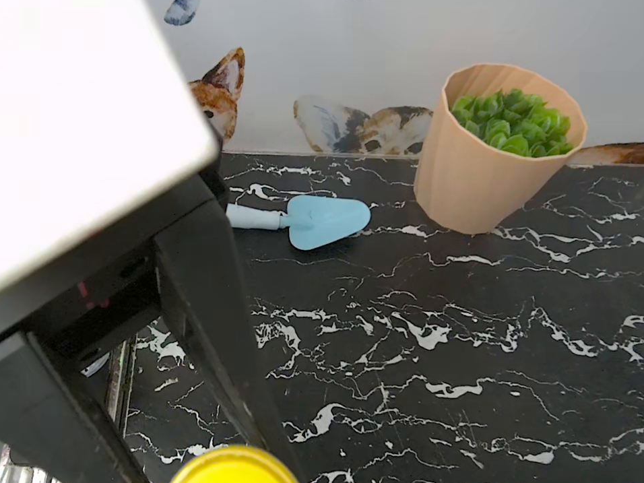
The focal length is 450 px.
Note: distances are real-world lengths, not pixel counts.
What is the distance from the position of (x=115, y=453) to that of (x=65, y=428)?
14mm

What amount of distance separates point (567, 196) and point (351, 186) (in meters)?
0.259

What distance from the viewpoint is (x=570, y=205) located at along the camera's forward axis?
23.75 inches

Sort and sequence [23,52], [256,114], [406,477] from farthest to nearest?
1. [256,114]
2. [406,477]
3. [23,52]

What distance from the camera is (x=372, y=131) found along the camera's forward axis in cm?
64.0

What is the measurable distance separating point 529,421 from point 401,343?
0.404 feet

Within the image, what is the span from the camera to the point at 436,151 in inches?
19.64

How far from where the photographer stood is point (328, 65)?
56.1 centimetres

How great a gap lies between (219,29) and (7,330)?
48.5cm

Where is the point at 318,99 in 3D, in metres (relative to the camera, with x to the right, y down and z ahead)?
(-0.010, -0.164, 0.594)

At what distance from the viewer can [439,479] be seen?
386 mm

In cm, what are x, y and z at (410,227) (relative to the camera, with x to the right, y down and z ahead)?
(9.4, -1.3, 54.4)

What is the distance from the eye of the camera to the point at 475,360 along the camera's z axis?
0.458 metres

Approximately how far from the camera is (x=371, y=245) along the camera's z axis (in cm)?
51.9

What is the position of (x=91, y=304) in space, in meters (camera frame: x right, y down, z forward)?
(-0.062, 0.015, 0.111)

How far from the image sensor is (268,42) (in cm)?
53.0

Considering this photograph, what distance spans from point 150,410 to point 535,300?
400 mm

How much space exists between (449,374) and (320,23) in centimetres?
36.6

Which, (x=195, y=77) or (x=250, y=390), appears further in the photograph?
(x=195, y=77)

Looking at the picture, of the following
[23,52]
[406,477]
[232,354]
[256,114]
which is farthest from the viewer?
[256,114]

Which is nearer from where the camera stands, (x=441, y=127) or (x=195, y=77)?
(x=441, y=127)

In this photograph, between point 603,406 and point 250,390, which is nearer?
point 250,390

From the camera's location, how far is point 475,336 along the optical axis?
47.4 cm
